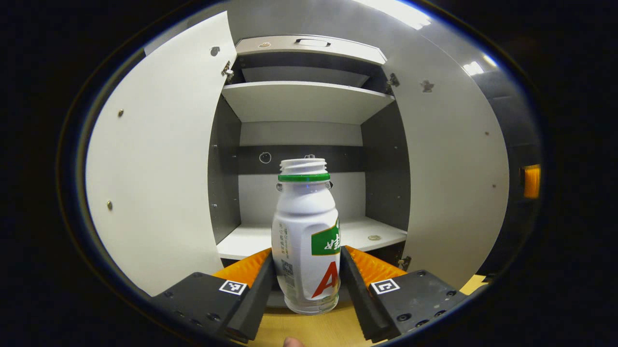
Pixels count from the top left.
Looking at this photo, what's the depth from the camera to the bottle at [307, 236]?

Somewhere near 3.9 inches.

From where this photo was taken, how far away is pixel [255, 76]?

10.0 inches.

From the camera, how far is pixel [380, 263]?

I'd estimate 3.7 inches.

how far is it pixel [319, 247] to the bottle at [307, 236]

~0.6 inches

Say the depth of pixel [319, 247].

Close to 3.9 inches.

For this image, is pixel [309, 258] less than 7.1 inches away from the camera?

Yes.

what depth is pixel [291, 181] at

Somewhere near 4.1 inches.

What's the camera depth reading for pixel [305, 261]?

Its depth is about 3.9 inches.

